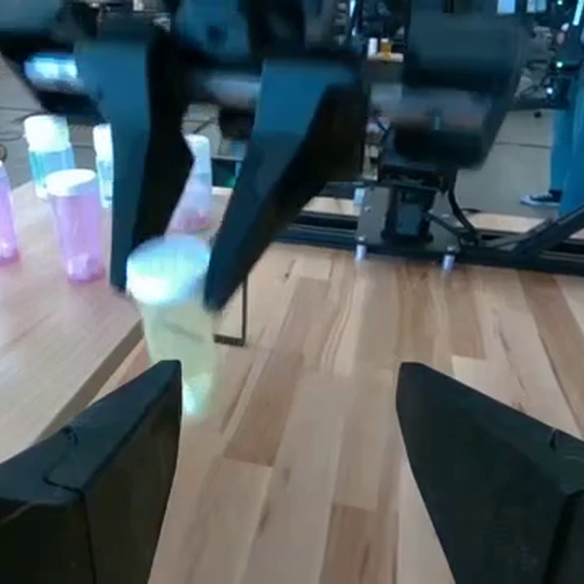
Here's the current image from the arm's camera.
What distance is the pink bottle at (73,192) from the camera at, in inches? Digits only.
11.0
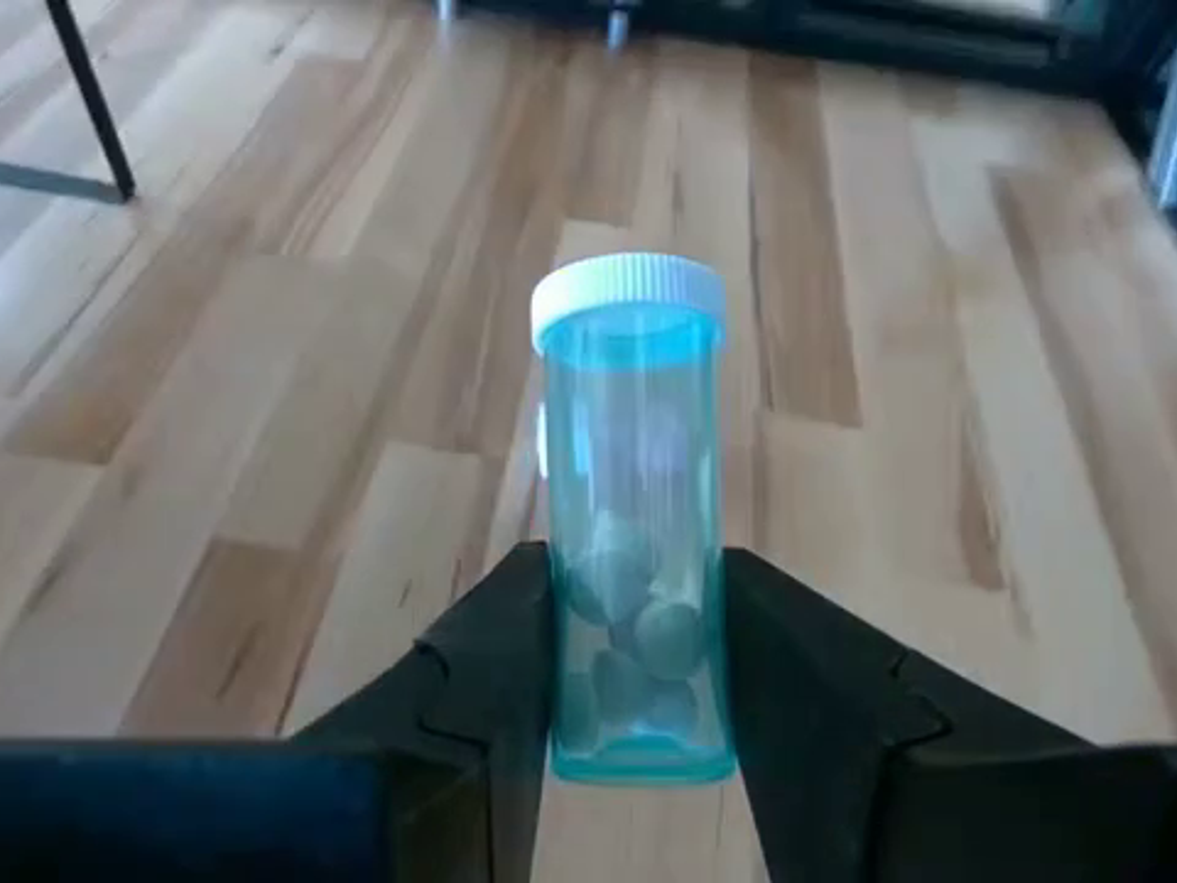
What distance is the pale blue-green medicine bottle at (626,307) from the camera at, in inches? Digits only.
3.9
